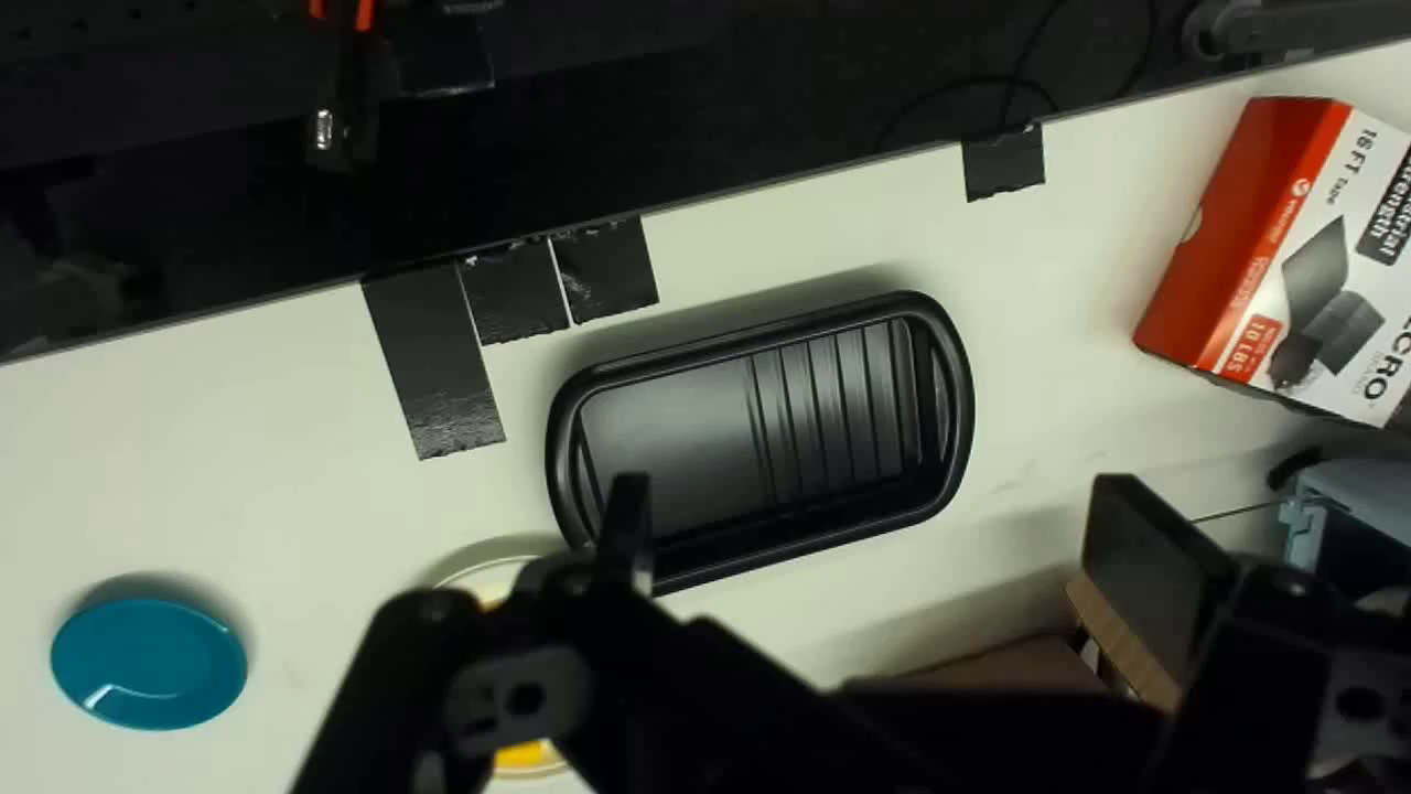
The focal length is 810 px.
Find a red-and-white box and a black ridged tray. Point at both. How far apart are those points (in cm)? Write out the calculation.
Red-and-white box: pixel (1267, 264), depth ≈ 45.9 cm
Black ridged tray: pixel (761, 431), depth ≈ 49.1 cm
Difference in the image plane ≈ 30.1 cm
Depth difference = 49.1 − 45.9 = 3.2 cm
Total distance = √(difference in the image plane² + depth difference²) = √(30.1² + 3.2²) = 30.3 cm
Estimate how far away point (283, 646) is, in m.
0.489
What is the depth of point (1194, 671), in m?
0.090
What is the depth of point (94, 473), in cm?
42.8
